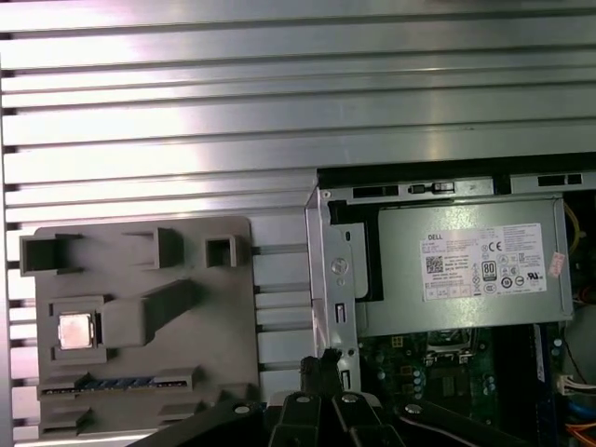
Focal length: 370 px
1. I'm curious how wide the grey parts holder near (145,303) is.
~8.6 inches
